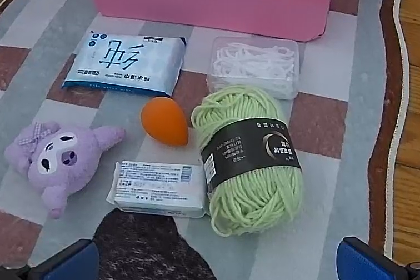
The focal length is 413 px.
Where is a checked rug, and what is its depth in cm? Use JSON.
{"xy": [7, 97], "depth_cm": 43.9}
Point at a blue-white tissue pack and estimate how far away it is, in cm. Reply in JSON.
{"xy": [126, 65], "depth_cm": 42.3}
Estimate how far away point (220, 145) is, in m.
0.317
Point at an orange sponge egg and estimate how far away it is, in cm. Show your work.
Position in the image: (164, 120)
Edge pixels: (161, 96), (167, 145)
Size in pixels = sqrt((167 - 161)^2 + (145 - 96)^2) = 49 px
True size ≈ 4.6 cm
Depth = focal length * true size / size in pixels = 413 * 4.6 / 49 = 38.8 cm
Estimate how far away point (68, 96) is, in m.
0.432
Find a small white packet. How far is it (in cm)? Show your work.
Position in the image: (159, 190)
Edge pixels: (156, 214), (159, 163)
Size in pixels = sqrt((159 - 156)^2 + (214 - 163)^2) = 51 px
True size ≈ 4.5 cm
Depth = focal length * true size / size in pixels = 413 * 4.5 / 51 = 36.4 cm
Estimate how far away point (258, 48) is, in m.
0.414
